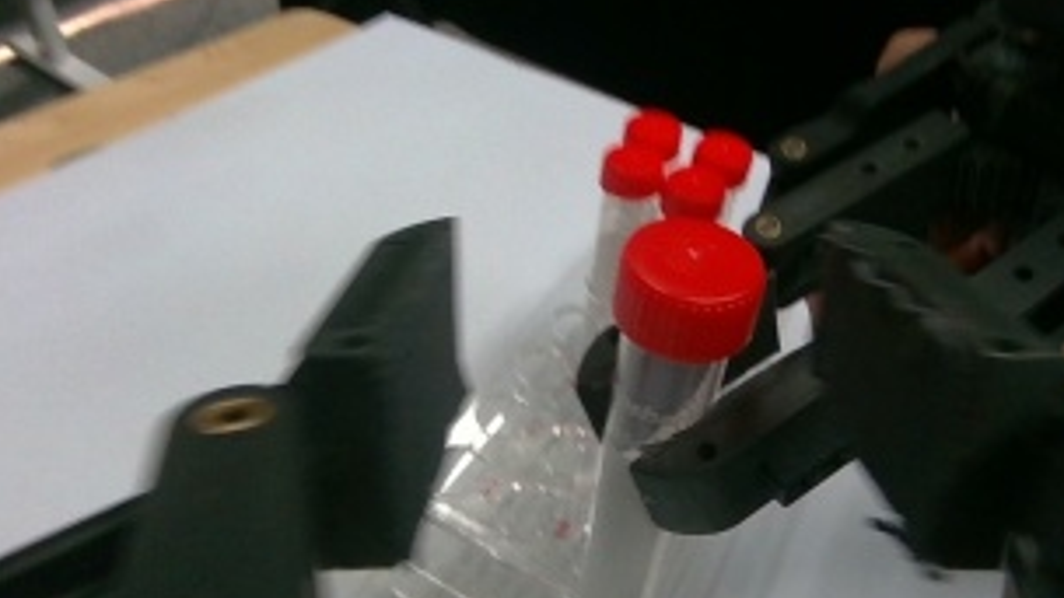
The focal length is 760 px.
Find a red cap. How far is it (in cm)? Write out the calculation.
Location: (691, 278)
Edges: (622, 277), (762, 305)
Apparent size = sqrt((762 - 622)**2 + (305 - 277)**2) = 143 px
Real size ~ 2.5 cm
Depth = focal length * real size / apparent size = 760 * 2.5 / 143 = 13.3 cm
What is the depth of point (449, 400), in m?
0.100
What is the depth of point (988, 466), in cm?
7.5
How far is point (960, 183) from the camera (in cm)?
17.0
